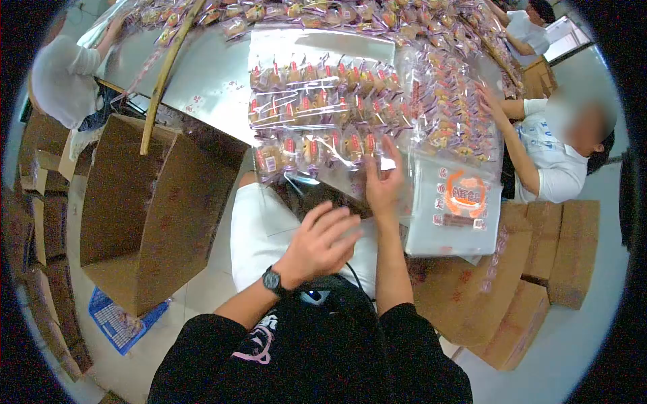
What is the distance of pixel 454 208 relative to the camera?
0.477 meters

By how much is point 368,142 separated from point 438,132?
0.193 meters

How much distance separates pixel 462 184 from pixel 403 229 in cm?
23.7

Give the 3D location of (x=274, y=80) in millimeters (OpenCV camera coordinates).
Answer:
(-89, -238, 359)

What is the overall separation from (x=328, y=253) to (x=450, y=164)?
41.8 centimetres

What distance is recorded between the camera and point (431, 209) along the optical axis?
464mm

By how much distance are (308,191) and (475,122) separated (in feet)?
1.646

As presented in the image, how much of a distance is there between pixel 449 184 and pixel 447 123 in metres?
0.162

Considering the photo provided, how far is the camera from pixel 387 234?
14.41 inches

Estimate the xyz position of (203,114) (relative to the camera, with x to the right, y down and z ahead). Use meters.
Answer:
(-0.265, -0.196, 0.392)

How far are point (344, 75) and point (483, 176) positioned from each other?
0.507m

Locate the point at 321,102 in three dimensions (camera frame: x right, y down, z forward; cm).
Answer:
(0.5, -19.2, 37.7)

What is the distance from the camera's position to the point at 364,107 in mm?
386

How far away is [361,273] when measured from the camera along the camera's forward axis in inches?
19.55

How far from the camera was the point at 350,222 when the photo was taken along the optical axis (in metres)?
0.313

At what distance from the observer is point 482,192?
0.495 metres

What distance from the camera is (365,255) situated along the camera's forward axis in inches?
20.96

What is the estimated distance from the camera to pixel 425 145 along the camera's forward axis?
1.552ft
